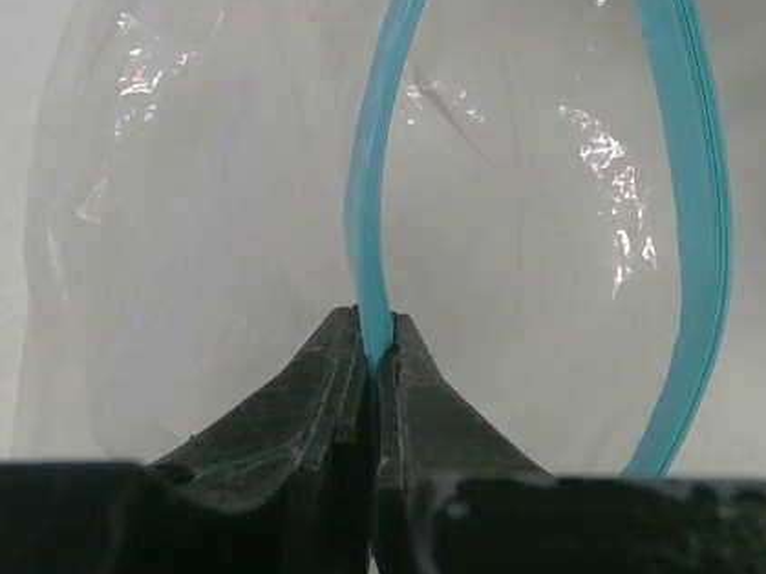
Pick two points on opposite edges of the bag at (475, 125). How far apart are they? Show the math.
True size: about 33.9 cm
Opposite edges: (41, 112), (719, 133)
Size in the image = sqrt((719 - 41)^2 + (133 - 112)^2) = 678 px
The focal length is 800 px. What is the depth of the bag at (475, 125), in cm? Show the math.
Distance from the camera = focal length * true size / size in the image = 800 * 33.9 / 678 = 40.0 cm
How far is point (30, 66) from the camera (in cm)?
38.4
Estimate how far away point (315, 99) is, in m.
0.40
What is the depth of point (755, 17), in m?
0.45
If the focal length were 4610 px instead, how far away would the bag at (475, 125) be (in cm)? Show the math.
Distance from the camera = focal length * true size / size in the image = 4610 * 33.9 / 678 = 230.5 cm
